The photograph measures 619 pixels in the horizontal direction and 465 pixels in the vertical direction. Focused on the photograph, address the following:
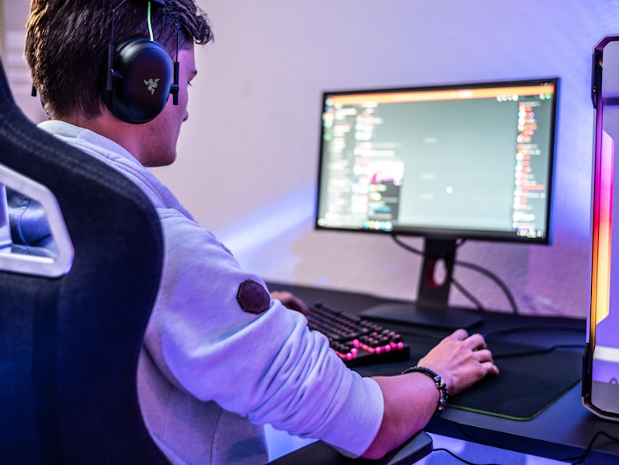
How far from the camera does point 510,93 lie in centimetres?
132

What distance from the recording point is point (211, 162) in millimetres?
1982

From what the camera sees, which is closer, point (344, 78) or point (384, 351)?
point (384, 351)

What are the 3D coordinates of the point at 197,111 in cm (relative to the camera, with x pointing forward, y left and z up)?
(202, 35, 37)

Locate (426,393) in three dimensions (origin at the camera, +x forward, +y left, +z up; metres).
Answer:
(0.81, -0.15, -0.20)

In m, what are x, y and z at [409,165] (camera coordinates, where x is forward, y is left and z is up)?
(1.44, -0.22, 0.15)

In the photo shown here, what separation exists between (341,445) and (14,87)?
185 centimetres

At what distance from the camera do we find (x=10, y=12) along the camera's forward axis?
83.9 inches

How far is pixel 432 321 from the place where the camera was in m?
1.31

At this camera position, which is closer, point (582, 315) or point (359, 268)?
point (582, 315)

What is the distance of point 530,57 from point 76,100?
1030 millimetres

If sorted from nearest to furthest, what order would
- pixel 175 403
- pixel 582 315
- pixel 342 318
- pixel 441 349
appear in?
pixel 175 403 → pixel 441 349 → pixel 342 318 → pixel 582 315

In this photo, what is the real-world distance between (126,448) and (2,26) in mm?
1984

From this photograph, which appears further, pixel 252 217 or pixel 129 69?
pixel 252 217

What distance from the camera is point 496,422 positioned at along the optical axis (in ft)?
2.60

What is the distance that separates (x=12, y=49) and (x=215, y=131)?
0.75 m

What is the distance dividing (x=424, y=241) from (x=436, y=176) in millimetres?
198

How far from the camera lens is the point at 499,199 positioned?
1341mm

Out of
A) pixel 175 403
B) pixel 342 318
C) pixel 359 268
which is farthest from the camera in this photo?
pixel 359 268

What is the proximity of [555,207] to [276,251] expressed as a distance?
770 millimetres

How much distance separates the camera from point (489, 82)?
133cm

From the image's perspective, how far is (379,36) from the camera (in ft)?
5.46

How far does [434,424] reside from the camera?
2.69 ft
